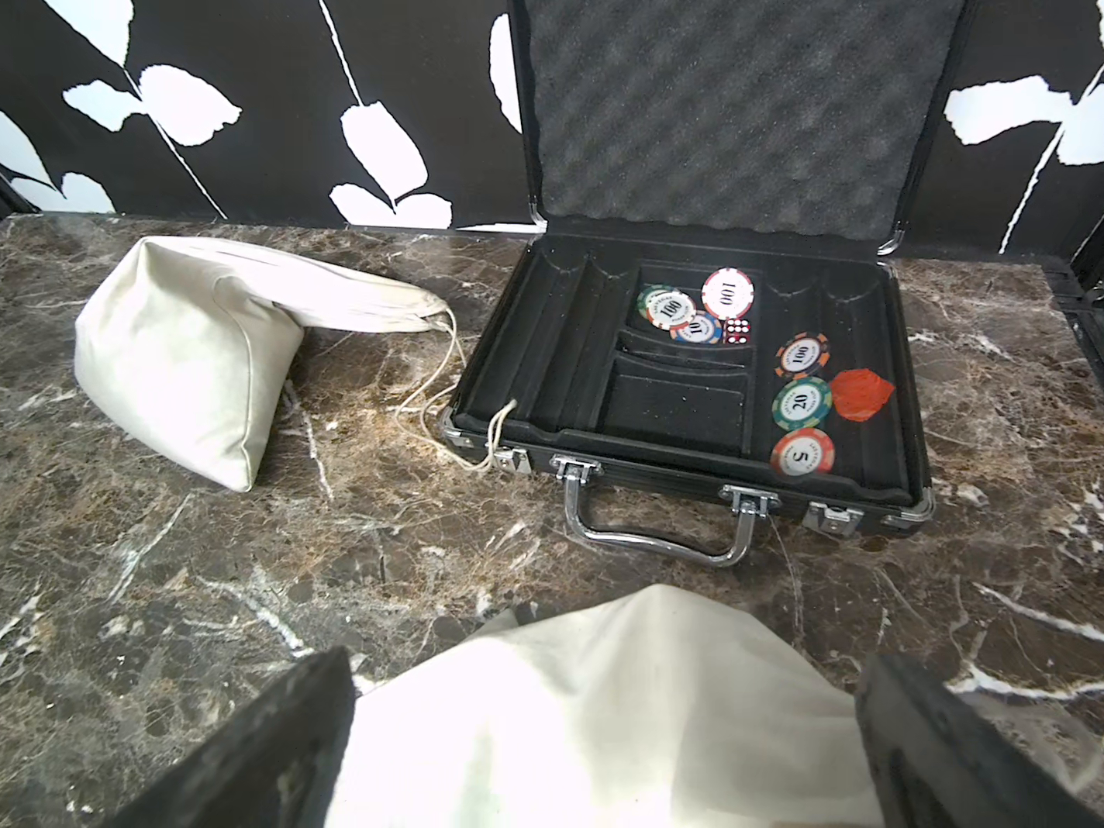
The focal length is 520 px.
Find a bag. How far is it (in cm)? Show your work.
Position in the image: (194, 319)
Edges: (226, 485), (285, 252)
Apparent span = √((285 - 226)² + (485 - 252)²) = 240 px
Real span ≈ 14.8 cm
Distance = focal length × real span / apparent span = 520 × 14.8 / 240 = 32.1 cm
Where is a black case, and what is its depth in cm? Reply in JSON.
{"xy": [737, 38], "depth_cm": 35.4}
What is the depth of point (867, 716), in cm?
9.1
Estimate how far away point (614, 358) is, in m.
0.379
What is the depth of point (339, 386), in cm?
41.8
